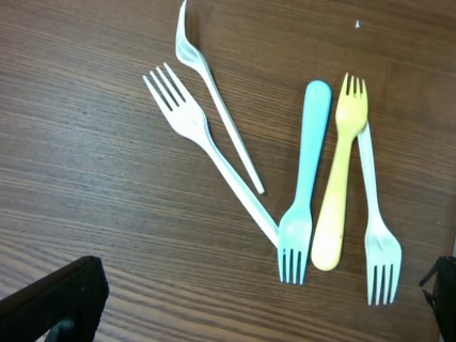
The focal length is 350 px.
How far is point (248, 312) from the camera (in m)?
0.248
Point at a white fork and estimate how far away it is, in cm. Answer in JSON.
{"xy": [383, 249], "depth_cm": 26.2}
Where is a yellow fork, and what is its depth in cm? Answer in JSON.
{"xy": [352, 102], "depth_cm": 28.3}
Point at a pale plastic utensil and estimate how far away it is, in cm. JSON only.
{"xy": [296, 220], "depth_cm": 26.1}
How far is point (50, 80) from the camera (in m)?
0.269
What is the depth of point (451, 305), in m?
0.087
